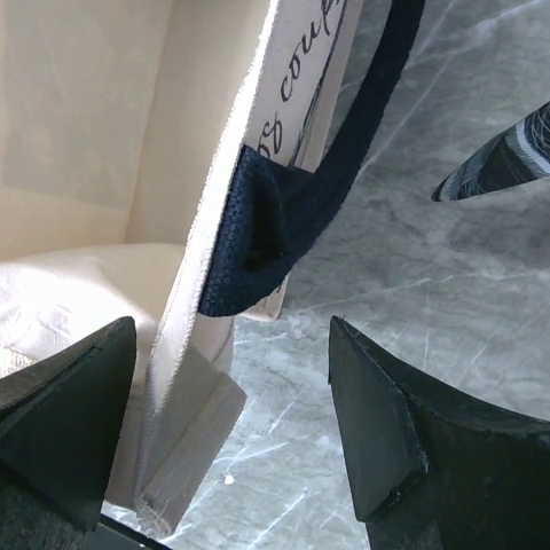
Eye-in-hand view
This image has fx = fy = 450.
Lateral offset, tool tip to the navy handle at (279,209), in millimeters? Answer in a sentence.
The sideways correction needed to align the end effector with the navy handle at (279,209) is 15 millimeters to the right.
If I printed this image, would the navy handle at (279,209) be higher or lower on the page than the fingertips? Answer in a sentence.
The navy handle at (279,209) is higher in the image.
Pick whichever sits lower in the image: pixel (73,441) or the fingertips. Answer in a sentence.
Pixel (73,441) is lower in the image.
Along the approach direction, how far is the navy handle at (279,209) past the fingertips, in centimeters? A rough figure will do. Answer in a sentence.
Moving straight along its axis, the tool tip reaches the level of the navy handle at (279,209) after 2 centimeters.
